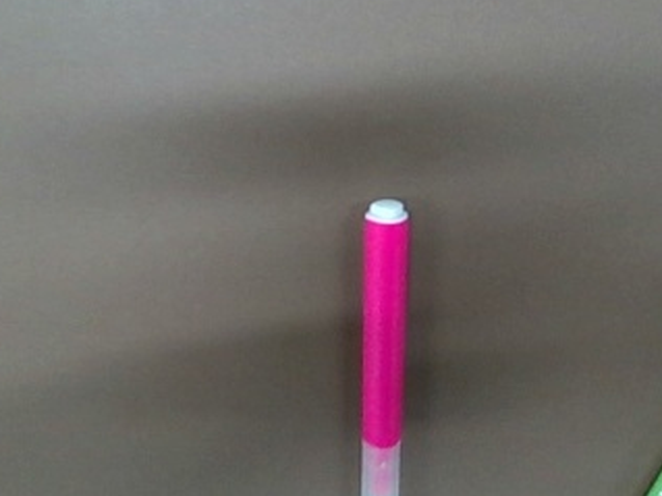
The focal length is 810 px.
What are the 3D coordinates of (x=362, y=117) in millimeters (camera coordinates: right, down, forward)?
(11, -46, 286)

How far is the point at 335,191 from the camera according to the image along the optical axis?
29.3 cm

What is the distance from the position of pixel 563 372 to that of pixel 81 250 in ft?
0.63

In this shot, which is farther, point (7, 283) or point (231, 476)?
point (231, 476)

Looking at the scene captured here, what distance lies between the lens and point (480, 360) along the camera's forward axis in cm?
31.8

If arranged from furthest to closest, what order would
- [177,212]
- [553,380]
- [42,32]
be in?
1. [553,380]
2. [177,212]
3. [42,32]

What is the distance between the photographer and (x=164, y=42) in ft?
0.90

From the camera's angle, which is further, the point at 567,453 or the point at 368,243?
the point at 567,453

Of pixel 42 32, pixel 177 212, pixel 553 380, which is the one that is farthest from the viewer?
pixel 553 380

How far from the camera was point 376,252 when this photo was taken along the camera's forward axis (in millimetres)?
290

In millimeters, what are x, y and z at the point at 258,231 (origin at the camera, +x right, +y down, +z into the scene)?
(-27, -6, 296)

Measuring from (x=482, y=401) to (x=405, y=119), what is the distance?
0.12 m

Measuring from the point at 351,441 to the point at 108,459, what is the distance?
0.320 feet

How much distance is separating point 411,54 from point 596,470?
191 millimetres

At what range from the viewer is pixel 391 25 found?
10.90 inches

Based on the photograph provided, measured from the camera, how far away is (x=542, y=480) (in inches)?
13.27

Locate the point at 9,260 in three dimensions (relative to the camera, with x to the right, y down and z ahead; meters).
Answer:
(-0.117, 0.005, 0.292)

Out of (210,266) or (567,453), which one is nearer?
(210,266)

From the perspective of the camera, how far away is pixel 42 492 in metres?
0.32

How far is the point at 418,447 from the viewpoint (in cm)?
32.8

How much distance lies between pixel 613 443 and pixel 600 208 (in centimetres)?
10.4

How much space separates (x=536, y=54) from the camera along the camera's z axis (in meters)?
0.28

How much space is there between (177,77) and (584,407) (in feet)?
0.68
